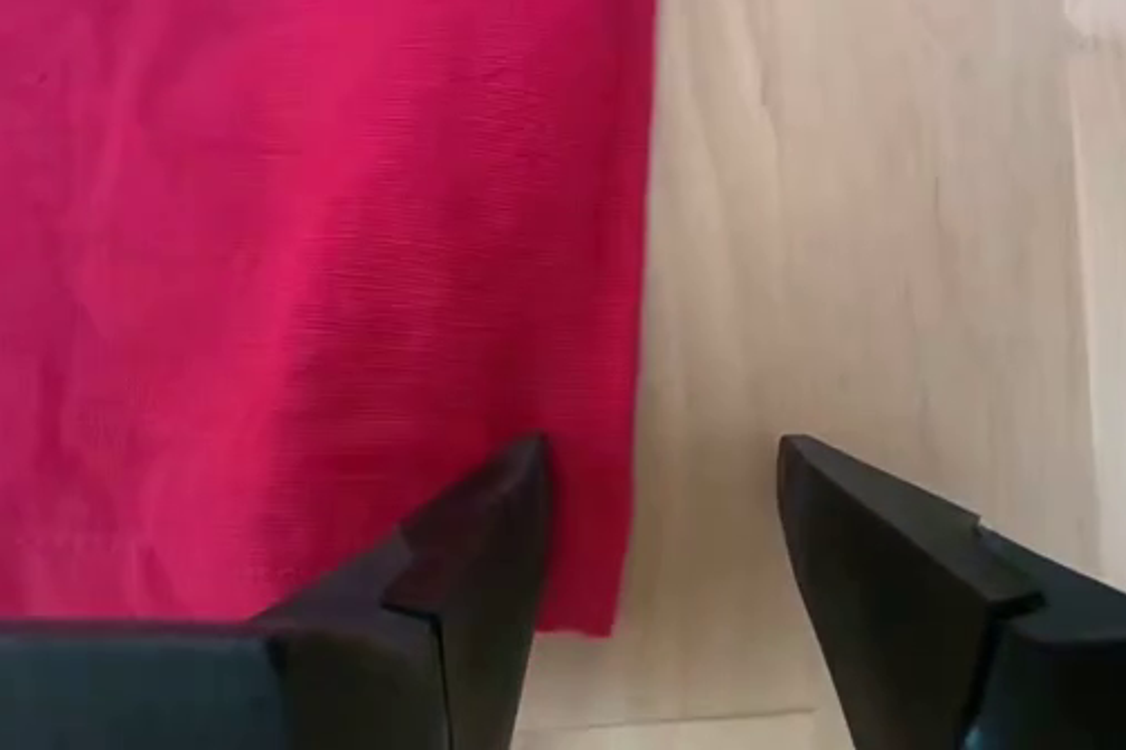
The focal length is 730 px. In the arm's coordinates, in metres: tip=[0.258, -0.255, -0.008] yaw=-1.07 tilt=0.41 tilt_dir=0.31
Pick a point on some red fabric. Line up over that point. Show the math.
Red fabric: pixel (258, 160)
Spot straight below the gripper: (651, 473)
Offset right in the image: about -0.063 m
Offset up in the image: about 0.051 m
Image right, in the arm's axes = (cos(yaw), sin(yaw)) = (cos(-1.07), sin(-1.07)) = (0.480, -0.877)
Image up, in the arm's axes = (-sin(yaw), cos(yaw)) = (0.877, 0.480)
Move = offset right * image right + offset up * image up = -0.063 * (0.480, -0.877) + 0.051 * (0.877, 0.480) = (0.014, 0.080) m
New position = tip + move = (0.258, -0.255) + (0.014, 0.080) = (0.272, -0.175) m
Distance to move = sqrt(0.014^2 + 0.080^2) = 0.081 m
Lined up to begin with (within 0.02 m)? 0.081 >= 0.02, so no
